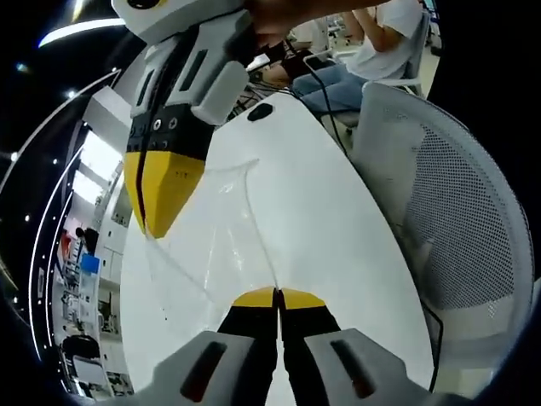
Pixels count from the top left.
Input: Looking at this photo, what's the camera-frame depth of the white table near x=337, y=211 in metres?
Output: About 0.31 m from the camera.
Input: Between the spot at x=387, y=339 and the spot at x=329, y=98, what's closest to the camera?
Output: The nearer one is the spot at x=387, y=339.
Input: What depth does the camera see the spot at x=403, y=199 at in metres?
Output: Roughly 0.24 m from the viewpoint.
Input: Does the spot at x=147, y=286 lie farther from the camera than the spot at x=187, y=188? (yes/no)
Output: yes
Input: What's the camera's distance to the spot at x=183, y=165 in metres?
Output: About 0.08 m.
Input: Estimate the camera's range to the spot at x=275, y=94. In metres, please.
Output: Estimated at 0.65 m.
